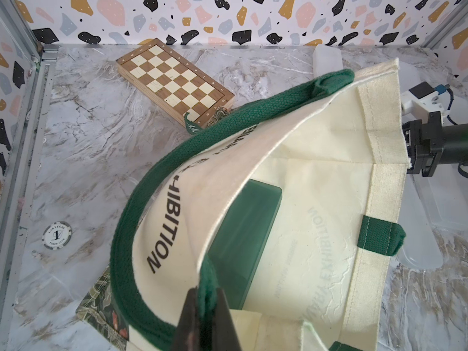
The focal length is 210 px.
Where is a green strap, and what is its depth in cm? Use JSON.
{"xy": [381, 237], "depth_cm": 26.5}
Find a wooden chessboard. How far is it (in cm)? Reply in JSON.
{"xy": [166, 77], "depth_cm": 44.2}
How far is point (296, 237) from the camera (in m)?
0.294
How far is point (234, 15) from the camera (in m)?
0.537
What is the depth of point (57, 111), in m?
0.410
